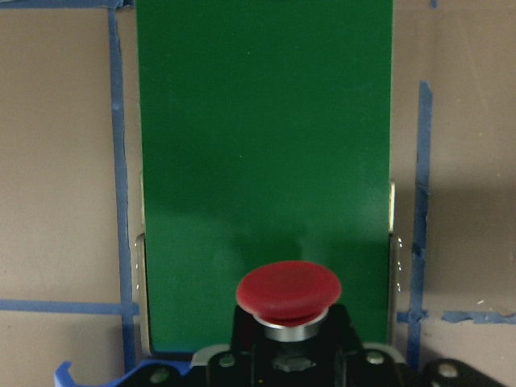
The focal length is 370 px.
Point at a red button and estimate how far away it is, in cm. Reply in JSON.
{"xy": [287, 293], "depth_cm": 14.6}
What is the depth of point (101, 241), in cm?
31.2
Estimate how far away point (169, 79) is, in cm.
22.1
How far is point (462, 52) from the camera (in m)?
0.277
